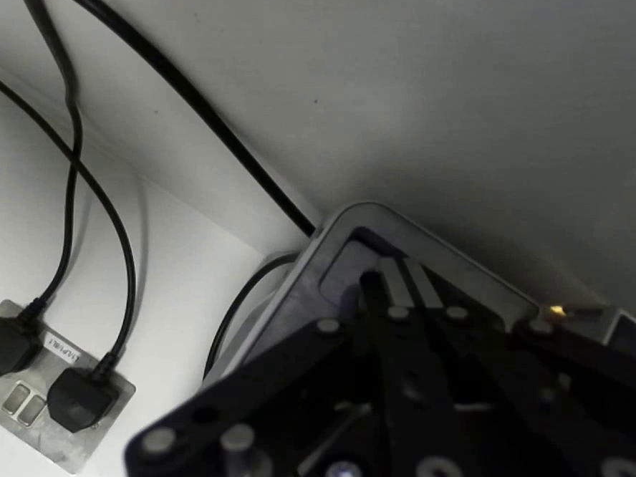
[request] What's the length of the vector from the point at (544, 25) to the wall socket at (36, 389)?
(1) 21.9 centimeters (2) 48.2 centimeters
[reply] 2
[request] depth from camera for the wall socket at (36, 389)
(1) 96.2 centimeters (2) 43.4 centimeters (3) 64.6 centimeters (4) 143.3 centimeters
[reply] 2
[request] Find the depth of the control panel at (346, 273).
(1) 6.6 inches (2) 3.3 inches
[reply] 1
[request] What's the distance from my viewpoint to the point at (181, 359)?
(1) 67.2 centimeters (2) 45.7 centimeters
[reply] 2
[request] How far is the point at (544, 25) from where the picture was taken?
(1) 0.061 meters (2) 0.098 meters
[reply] 2
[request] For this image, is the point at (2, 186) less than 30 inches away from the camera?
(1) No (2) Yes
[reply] 2
